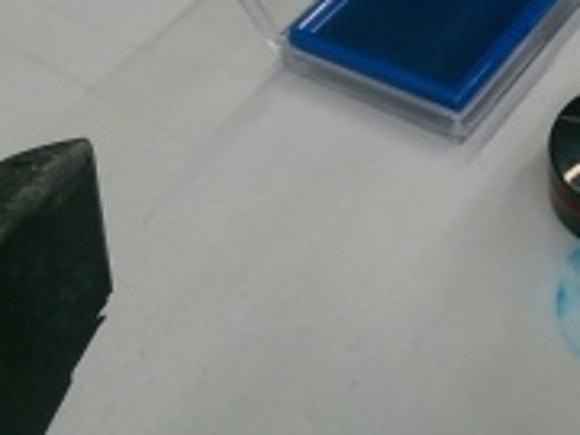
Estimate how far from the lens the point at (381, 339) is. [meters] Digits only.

0.206

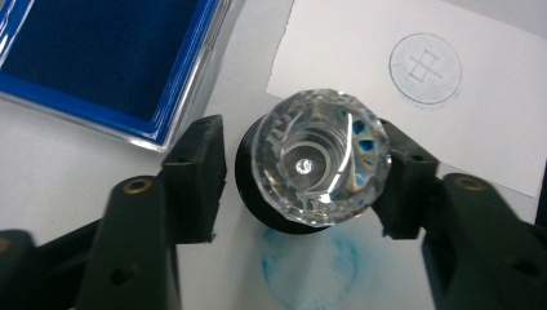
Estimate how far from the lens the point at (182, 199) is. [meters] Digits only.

0.076

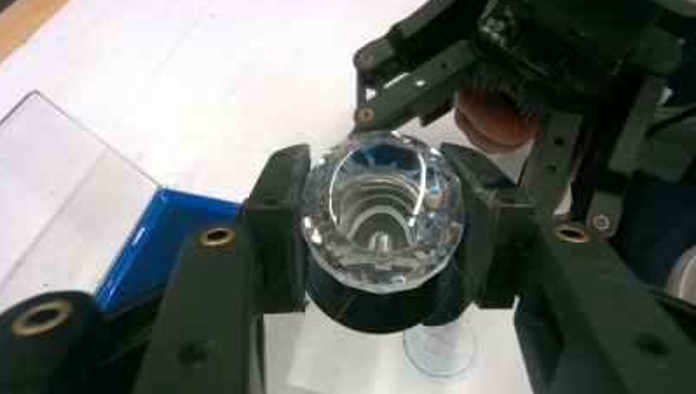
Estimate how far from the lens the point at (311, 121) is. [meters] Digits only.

0.298

